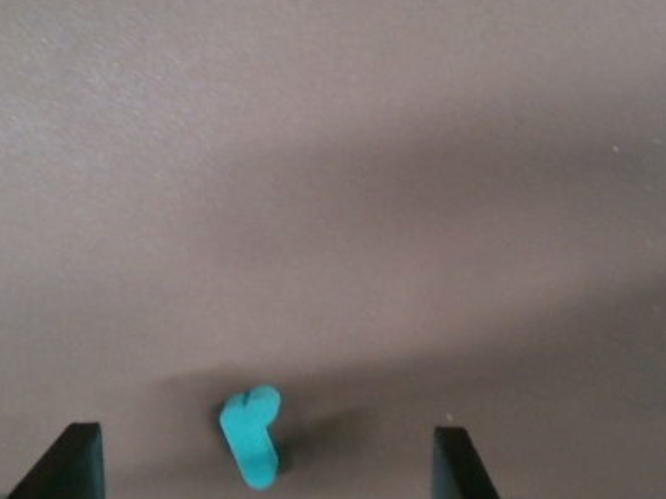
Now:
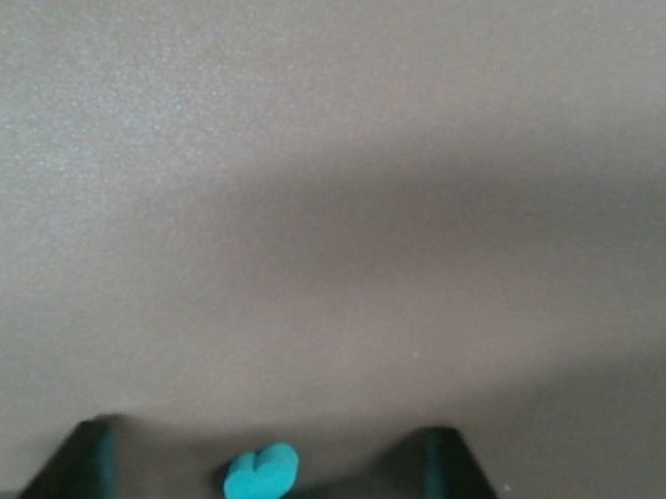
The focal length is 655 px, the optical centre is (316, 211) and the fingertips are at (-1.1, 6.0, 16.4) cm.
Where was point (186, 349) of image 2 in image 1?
[187, 311]
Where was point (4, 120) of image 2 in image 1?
[34, 129]
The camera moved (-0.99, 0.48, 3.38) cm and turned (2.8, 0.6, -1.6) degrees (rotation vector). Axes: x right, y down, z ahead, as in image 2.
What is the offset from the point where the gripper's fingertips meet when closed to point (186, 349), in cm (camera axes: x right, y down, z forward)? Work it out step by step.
Match in image 1: (187, 311)
Lens distortion: small
Without the rotation = (187, 311) rotated by (-2.8, -0.6, 1.6) degrees = (175, 340)
Shift in x = 175 - 186 = -11 px
Pixels from centre = 175 - 316 = -141 px
Depth = (focal length * move right - pixels from centre * move ahead) / shift = (655 * (-0.99) - (-141) * 3.38) / (-11) = (-648.45 - (-476.58)) / (-11) = -171.87 / (-11) = 15.6 cm
Right of the camera = (x - centre x) * depth / focal length = (186 - 316) * 15.6 / 655 = -3.1 cm
Down from the camera = (y - centre y) * depth / focal length = (349 - 211) * 15.6 / 655 = 3.3 cm
Offset = (right, down, depth) - fingertips = (-3.1, 3.3, 15.6) - (-1.1, 6.0, 16.4) = (-2.0, -2.7, -0.8) cm
Between the fingers? no
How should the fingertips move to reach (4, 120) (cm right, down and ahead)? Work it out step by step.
Match in image 1: (34, 129)
Lens distortion: small
Without the rotation = (34, 129) rotated by (-2.8, -0.6, 1.6) degrees = (29, 153)
Shift in y = 153 - 120 = 33 px
Pixels from centre = 153 - 211 = -58 px
Depth = (focal length * move down - pixels from centre * move ahead) / shift = (655 * 0.48 - (-58) * 3.38) / 33 = (314.4 - (-196.04)) / 33 = 510.44 / 33 = 15.5 cm
Right of the camera = (x - centre x) * depth / focal length = (4 - 316) * 15.5 / 655 = -7.4 cm
Down from the camera = (y - centre y) * depth / focal length = (120 - 211) * 15.5 / 655 = -2.2 cm
Offset = (right, down, depth) - fingertips = (-7.4, -2.2, 15.5) - (-1.1, 6.0, 16.4) = (-6.3, -8.2, -0.9) cm
Between the fingers? no
